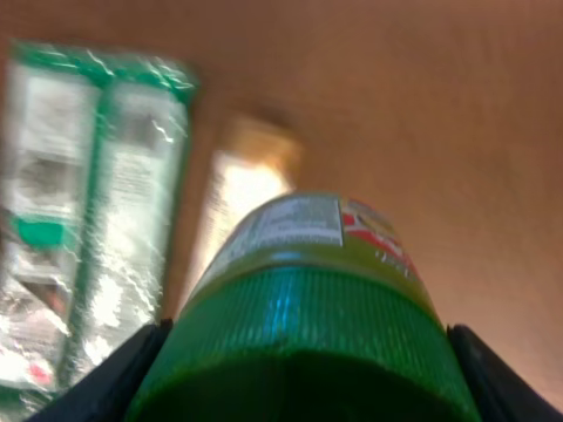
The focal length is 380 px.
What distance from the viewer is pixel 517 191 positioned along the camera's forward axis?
0.885ft

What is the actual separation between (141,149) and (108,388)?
0.248 metres

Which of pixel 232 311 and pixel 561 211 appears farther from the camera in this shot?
pixel 561 211

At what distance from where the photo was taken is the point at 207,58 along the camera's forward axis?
0.301 m

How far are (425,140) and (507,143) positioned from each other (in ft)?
0.194

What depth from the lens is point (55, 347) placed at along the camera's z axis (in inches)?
11.87

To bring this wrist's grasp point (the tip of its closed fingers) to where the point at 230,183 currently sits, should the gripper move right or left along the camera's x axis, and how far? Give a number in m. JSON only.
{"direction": "left", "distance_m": 0.039}

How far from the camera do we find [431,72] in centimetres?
27.8

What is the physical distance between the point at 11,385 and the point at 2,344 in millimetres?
33

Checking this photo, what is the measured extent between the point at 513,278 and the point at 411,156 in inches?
4.57

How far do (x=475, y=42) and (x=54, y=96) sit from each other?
1.056 ft

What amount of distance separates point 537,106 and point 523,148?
0.107ft

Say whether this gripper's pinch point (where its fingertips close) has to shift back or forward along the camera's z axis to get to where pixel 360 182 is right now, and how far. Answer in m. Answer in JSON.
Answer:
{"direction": "forward", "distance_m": 0.190}

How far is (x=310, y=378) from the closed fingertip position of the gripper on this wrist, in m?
0.035

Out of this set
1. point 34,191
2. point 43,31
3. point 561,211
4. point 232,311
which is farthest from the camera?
point 43,31

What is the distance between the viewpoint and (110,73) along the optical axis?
11.72 inches

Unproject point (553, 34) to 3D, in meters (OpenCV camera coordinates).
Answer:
(0.198, -0.129, 0.267)

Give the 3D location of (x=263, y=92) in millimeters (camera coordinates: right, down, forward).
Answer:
(-14, -92, 295)

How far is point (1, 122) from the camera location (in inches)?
12.73

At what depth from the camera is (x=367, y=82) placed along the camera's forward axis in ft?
0.933

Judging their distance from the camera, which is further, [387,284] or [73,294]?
[73,294]

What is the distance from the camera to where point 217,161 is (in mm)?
299

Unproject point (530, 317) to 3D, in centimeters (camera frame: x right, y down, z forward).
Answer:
(18.2, 7.7, 26.8)

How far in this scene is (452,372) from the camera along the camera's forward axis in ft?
0.223

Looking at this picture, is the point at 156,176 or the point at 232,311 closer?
the point at 232,311

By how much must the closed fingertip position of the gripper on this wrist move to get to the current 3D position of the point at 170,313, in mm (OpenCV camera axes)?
(-91, 46, 209)

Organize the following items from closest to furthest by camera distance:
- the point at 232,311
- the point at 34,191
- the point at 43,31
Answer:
the point at 232,311 < the point at 34,191 < the point at 43,31
